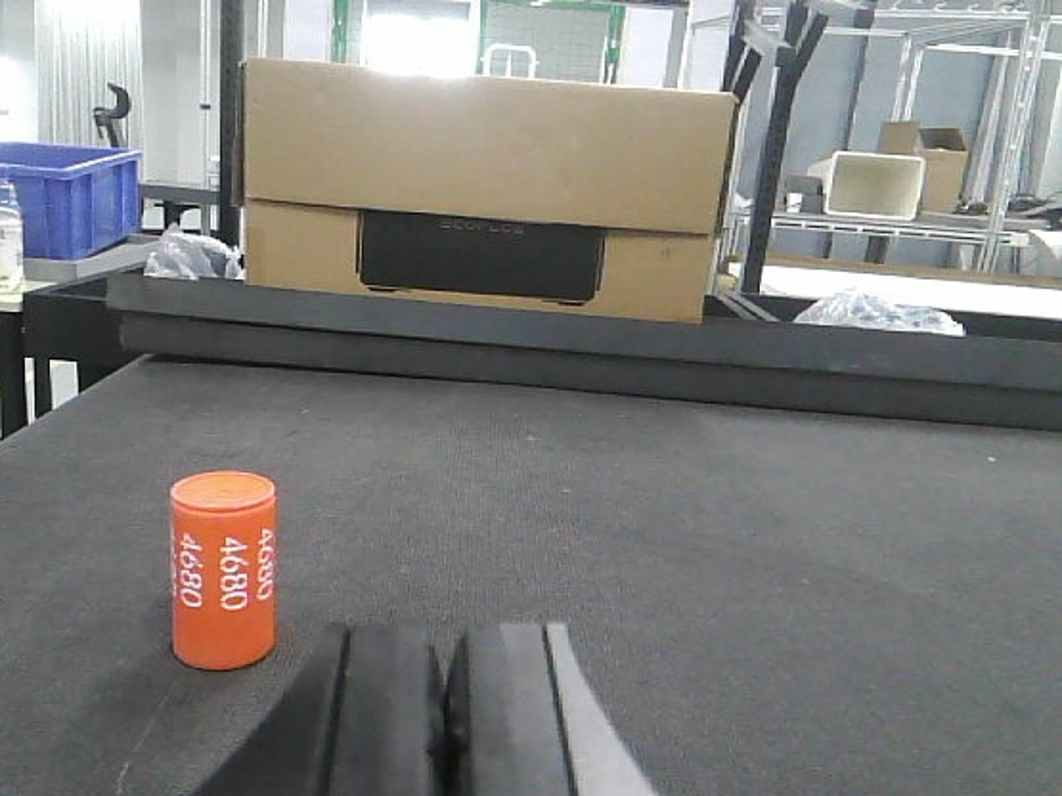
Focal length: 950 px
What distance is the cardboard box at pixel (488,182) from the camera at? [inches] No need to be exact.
36 inches.
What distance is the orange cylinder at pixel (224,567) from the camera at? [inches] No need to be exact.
16 inches.
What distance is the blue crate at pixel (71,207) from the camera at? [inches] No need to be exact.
60 inches.
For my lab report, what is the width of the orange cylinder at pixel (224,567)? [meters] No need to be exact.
0.04 meters.
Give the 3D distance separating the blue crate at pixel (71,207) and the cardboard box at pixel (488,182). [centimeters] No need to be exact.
89 centimeters.
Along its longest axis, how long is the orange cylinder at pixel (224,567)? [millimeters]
88 millimeters.
